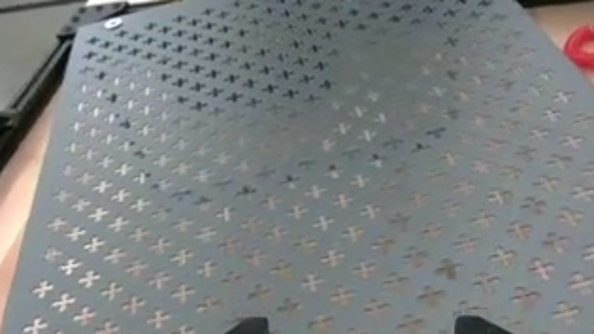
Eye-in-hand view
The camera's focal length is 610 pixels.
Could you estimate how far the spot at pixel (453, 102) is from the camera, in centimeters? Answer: 22.9 centimeters.
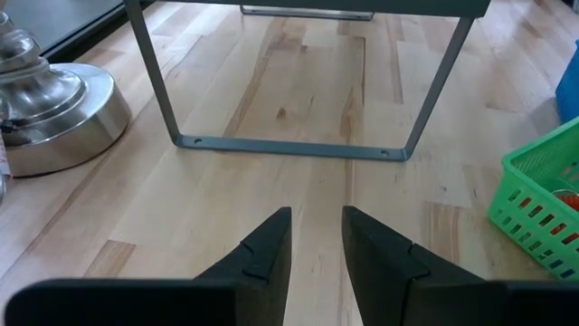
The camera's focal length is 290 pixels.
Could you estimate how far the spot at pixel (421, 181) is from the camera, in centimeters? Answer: 24.7 centimeters.
